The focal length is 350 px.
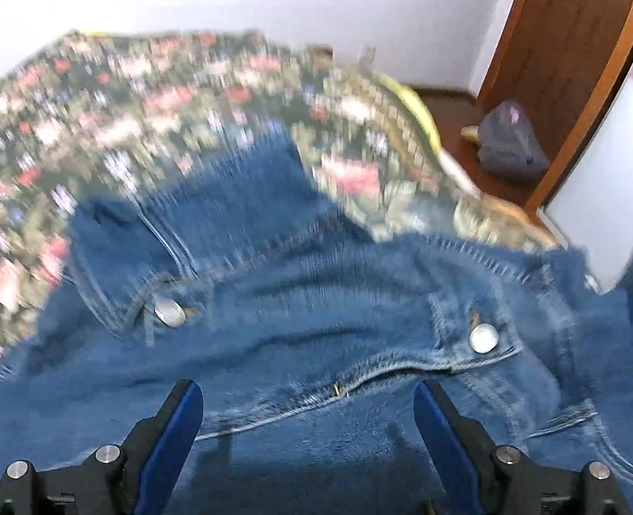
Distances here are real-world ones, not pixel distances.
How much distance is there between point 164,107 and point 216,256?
206 mm

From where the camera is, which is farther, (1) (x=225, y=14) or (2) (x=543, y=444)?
(1) (x=225, y=14)

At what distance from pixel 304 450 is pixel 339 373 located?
4.6 cm

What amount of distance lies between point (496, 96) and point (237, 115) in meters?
2.069

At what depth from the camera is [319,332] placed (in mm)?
194

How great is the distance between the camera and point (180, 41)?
19.59 inches

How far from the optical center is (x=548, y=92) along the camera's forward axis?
4.526 feet

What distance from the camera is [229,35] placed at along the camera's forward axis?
1.710ft

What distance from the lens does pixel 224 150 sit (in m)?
0.282

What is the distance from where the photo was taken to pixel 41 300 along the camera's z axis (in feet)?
0.724

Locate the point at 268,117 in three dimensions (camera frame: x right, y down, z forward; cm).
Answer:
(-4.5, -13.8, 31.7)

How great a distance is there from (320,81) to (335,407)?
410 millimetres

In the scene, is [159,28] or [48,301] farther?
[159,28]

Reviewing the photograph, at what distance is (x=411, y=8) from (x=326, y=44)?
507 millimetres

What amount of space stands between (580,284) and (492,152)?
1373mm

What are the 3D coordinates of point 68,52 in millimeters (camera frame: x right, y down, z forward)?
(-430, -382, 409)

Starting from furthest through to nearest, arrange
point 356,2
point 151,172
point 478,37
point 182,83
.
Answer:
point 478,37 → point 356,2 → point 182,83 → point 151,172

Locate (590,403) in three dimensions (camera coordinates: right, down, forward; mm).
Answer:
(187, 91, 162)

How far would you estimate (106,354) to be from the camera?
0.187 metres

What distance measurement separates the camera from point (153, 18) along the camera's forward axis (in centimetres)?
97.2

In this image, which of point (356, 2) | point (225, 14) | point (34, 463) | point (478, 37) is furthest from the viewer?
point (478, 37)

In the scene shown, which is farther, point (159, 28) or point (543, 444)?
point (159, 28)

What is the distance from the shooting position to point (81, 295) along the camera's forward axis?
193 millimetres
